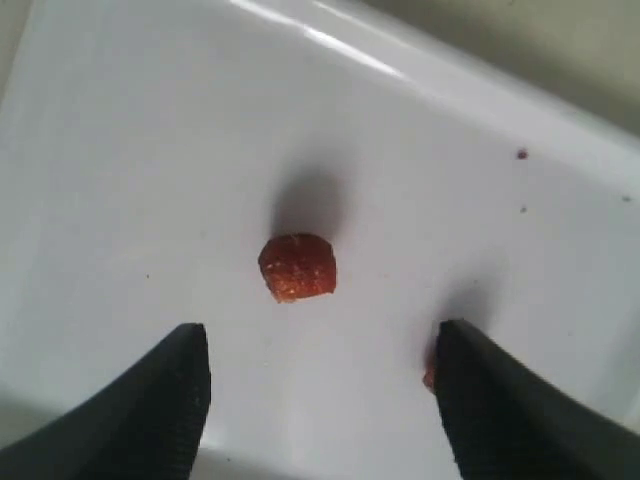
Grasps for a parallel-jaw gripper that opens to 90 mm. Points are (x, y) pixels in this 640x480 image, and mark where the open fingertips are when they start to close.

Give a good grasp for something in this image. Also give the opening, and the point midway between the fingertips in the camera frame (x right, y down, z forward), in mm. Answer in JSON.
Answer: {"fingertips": [[285, 201], [305, 310]], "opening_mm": 42, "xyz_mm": [-8, 13, 176]}

